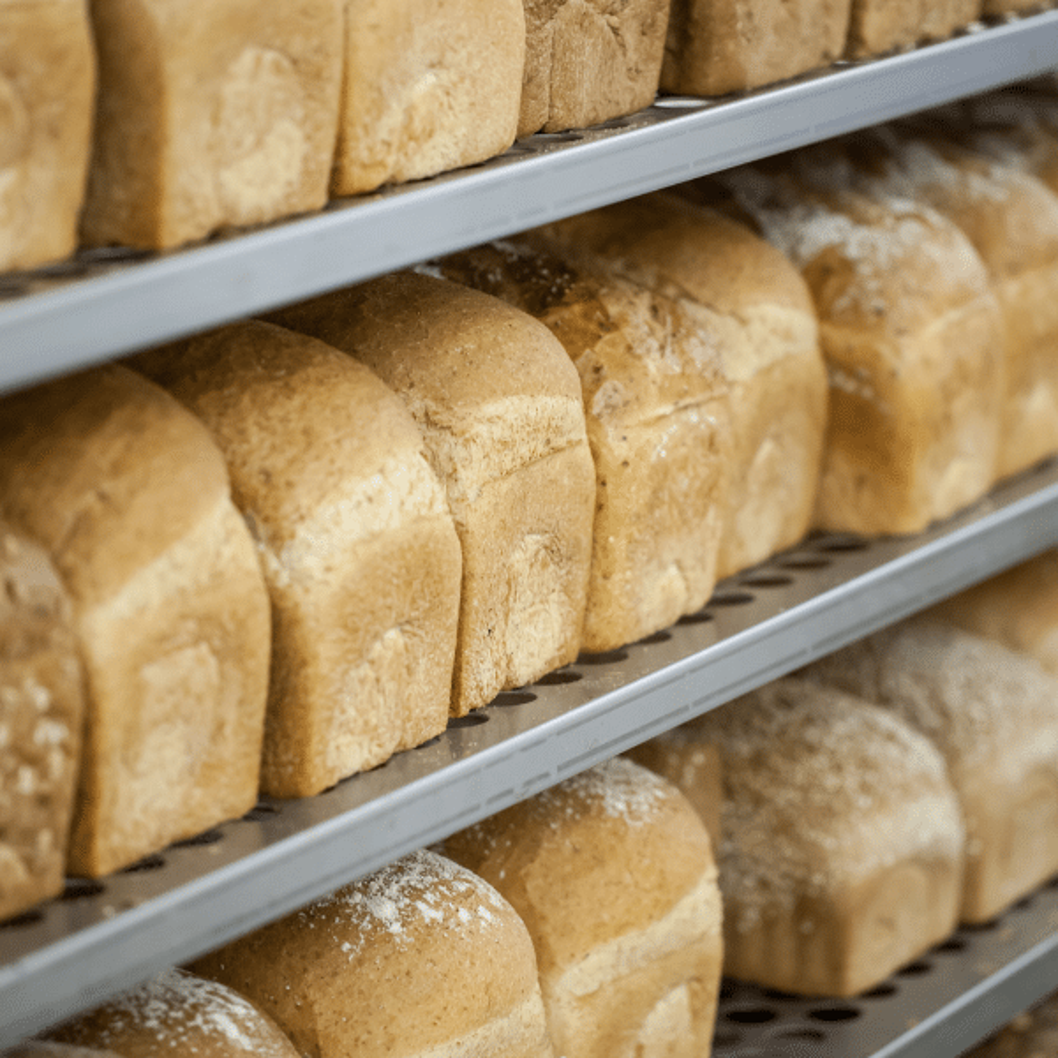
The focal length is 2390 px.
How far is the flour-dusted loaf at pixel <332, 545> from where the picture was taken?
0.963 m.
